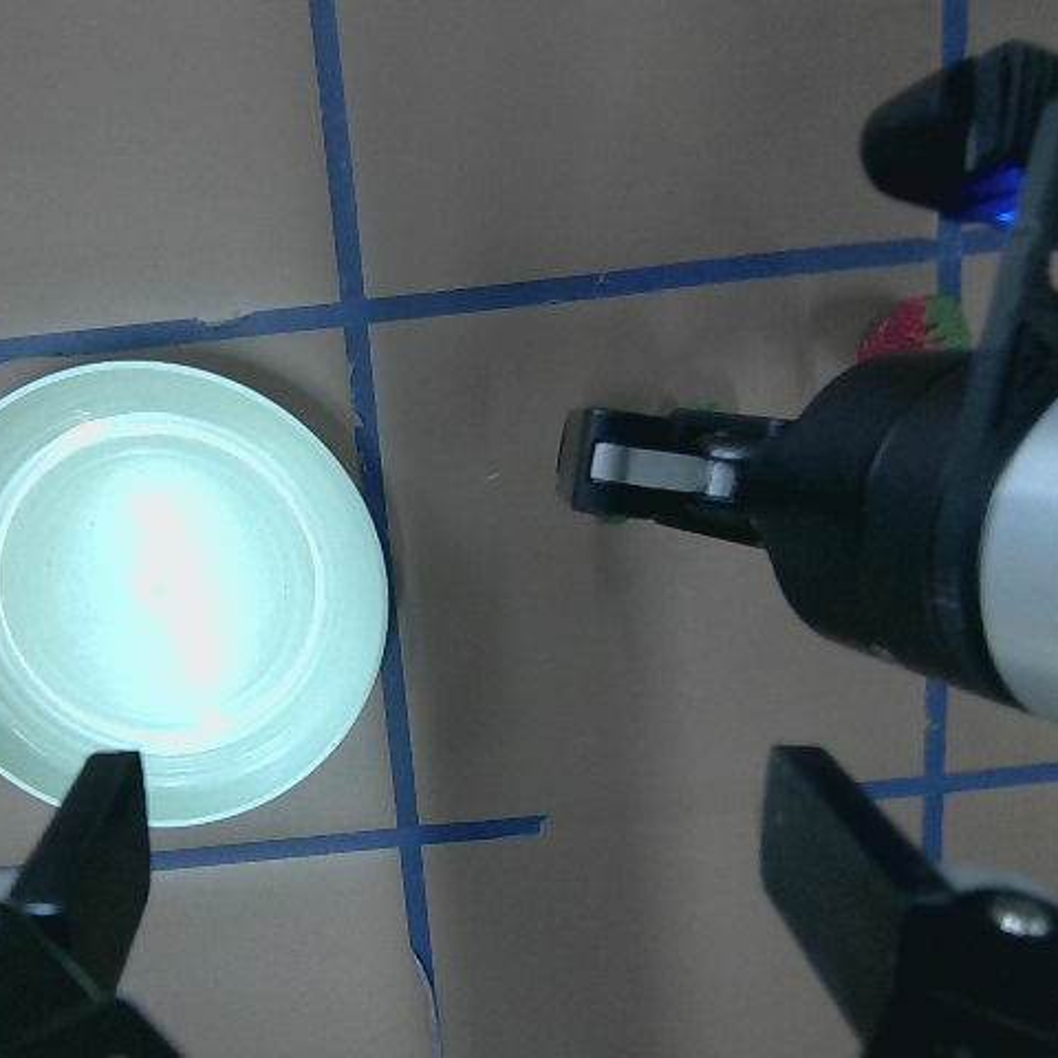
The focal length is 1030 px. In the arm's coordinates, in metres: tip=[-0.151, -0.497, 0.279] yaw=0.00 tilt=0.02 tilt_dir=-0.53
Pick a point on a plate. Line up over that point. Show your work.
Plate: pixel (144, 567)
Spot straight below the gripper: (411, 475)
Offset right in the image ≈ -0.114 m
Offset up in the image ≈ -0.036 m
Image right, in the arm's axes = (cos(yaw), sin(yaw)) = (cos(0.00), sin(0.00)) = (1.000, 0.000)
Image up, in the arm's axes = (-sin(yaw), cos(yaw)) = (0.000, 1.000)
Move = offset right × image right + offset up × image up = -0.114 × (1.000, 0.000) + (-0.036) × (0.000, 1.000) = (-0.114, -0.036) m
Goal = tip + move = (-0.151, -0.497) + (-0.114, -0.036) = (-0.265, -0.533) m
Length of the move = √((-0.114)² + (-0.036)²) = 0.120 m
Lined up already (within 0.02 m)? 0.120 ≥ 0.02, so no
